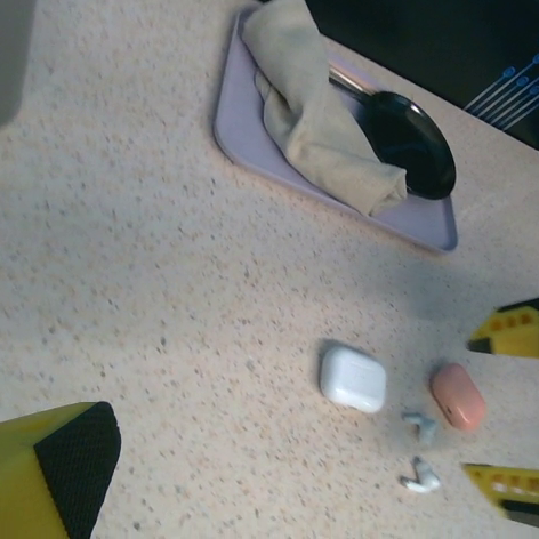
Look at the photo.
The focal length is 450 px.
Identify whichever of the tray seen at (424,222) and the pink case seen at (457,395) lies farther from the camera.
tray

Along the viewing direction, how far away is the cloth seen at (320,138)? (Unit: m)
0.433

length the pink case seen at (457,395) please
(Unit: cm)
5.9

